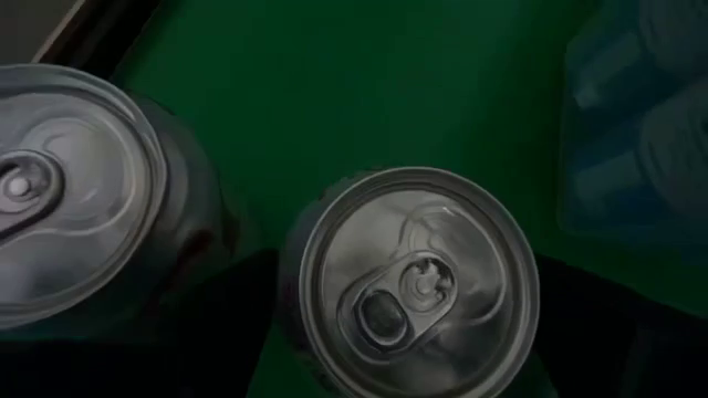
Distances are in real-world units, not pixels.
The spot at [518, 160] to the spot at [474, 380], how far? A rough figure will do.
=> Roughly 18 centimetres.
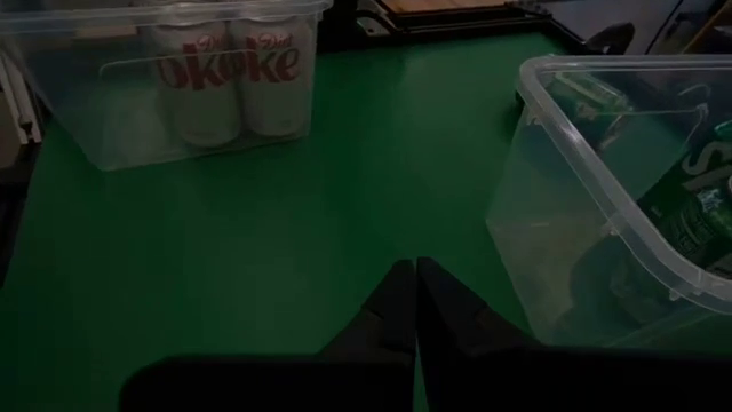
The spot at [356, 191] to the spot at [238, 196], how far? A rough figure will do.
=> Roughly 11 centimetres.
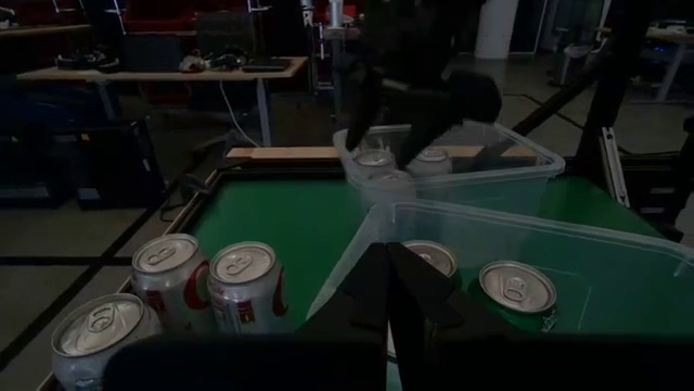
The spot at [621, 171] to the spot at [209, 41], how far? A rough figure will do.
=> Roughly 308 centimetres.
